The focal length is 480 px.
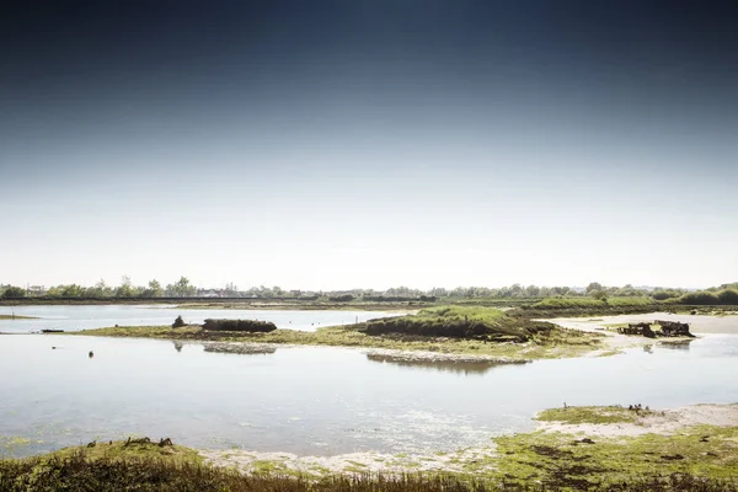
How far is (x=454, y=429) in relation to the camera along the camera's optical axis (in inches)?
744

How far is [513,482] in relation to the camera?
12.8m

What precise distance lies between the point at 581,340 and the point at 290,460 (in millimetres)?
41686

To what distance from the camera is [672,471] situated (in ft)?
44.3

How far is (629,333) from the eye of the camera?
5747 centimetres

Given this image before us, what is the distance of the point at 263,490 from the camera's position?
36.6ft

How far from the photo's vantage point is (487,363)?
36.4 m

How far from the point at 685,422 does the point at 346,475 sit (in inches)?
551

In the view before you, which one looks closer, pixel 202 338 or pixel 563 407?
pixel 563 407

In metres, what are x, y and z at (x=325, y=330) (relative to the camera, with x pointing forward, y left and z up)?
(61.56, 5.57, -10.74)

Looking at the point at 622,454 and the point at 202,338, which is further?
the point at 202,338

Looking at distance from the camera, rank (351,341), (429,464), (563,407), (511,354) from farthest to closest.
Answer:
(351,341) > (511,354) > (563,407) > (429,464)

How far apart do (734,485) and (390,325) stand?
1793 inches

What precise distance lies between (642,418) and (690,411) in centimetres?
292

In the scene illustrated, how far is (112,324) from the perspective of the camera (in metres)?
77.0

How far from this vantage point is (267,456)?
626 inches

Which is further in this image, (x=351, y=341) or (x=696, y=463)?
(x=351, y=341)

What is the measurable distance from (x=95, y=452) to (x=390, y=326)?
42737 mm

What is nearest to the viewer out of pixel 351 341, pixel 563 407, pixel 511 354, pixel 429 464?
pixel 429 464

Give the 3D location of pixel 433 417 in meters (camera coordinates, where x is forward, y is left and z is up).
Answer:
(20.86, -2.79, -7.41)

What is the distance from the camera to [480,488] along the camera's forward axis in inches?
446

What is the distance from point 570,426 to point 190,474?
14107 millimetres

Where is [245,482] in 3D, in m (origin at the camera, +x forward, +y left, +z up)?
(11.85, 3.03, -5.81)
